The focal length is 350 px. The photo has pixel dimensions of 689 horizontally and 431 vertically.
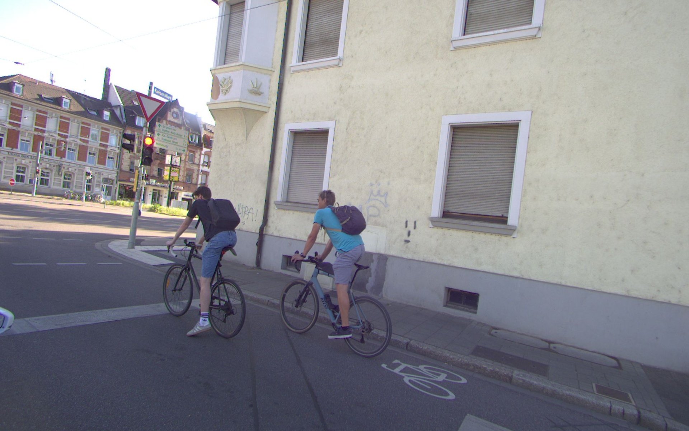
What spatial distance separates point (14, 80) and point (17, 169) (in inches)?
459

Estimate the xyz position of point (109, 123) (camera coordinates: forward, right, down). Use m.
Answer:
(52.50, -35.08, -14.48)

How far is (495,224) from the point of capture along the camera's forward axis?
6.35 meters

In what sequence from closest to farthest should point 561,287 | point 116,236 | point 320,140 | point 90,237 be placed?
point 561,287, point 320,140, point 90,237, point 116,236

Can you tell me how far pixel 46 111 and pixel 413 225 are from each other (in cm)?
5836

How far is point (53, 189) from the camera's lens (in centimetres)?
4775

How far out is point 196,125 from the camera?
225ft

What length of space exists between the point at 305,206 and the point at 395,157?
7.83 ft

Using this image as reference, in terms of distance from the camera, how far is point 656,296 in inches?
200

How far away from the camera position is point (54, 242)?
9523 mm

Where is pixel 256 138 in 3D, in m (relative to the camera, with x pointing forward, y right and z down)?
(9.40, -2.37, -2.20)

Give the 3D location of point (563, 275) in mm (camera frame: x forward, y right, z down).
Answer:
(5675, 3482, 771)

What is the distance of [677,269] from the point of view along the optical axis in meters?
4.98

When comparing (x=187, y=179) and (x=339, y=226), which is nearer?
(x=339, y=226)

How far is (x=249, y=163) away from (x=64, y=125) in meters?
54.0

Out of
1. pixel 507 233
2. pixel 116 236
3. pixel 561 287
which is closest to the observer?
pixel 561 287

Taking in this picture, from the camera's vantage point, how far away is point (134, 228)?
16.6 meters

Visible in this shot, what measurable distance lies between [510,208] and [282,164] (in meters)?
5.33

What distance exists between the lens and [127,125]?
54949mm

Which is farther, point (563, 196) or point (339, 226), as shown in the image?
point (563, 196)

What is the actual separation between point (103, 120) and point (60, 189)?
11130mm

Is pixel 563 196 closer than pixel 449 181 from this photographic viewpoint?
Yes

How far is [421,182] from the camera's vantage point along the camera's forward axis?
7.01 metres
